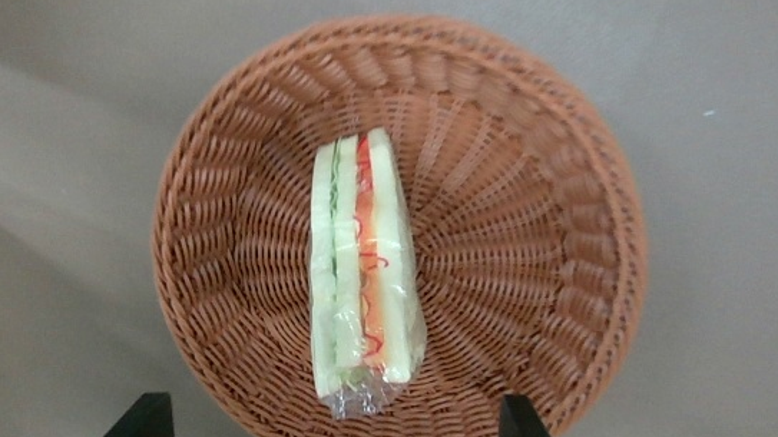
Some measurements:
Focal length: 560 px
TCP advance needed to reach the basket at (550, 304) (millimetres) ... 197
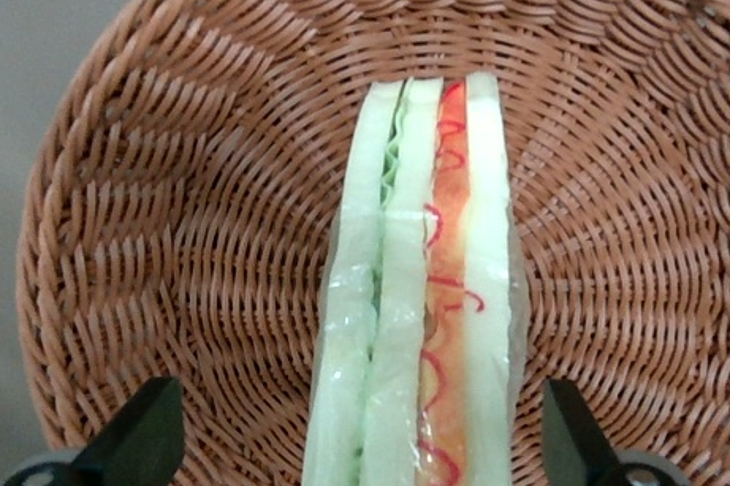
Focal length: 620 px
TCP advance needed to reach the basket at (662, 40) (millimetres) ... 64
